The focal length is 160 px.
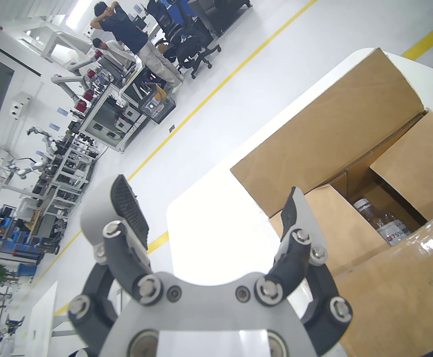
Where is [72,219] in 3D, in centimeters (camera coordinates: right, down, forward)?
(-360.0, 103.1, 400.9)

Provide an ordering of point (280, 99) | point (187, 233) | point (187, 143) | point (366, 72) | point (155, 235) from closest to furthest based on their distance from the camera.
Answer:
point (366, 72)
point (187, 233)
point (280, 99)
point (155, 235)
point (187, 143)

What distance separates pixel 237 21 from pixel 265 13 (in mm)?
596

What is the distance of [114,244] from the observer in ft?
0.236

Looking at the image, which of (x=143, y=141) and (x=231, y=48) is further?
(x=143, y=141)

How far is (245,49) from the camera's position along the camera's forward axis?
2041 millimetres

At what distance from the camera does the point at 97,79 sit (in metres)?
2.768

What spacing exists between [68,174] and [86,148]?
99.5cm

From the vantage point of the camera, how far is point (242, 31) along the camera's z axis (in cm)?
227.4

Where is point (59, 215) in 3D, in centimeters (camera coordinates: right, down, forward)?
(-401.4, 96.0, 407.9)

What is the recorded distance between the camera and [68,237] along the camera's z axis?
362.2cm

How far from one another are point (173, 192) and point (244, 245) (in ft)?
4.704

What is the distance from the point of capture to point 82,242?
9.576 feet

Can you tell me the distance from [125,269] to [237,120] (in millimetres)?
1707

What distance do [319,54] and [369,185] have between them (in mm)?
1599

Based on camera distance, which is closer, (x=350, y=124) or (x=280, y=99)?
(x=350, y=124)

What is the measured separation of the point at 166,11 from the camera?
8.046 feet

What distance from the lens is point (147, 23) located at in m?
3.647

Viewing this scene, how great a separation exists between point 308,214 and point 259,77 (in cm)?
197.1

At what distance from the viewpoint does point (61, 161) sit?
12.857 ft

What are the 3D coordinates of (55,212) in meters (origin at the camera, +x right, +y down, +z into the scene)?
(-4.093, 0.853, 4.027)

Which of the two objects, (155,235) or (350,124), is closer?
(350,124)

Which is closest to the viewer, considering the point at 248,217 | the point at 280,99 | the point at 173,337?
the point at 173,337
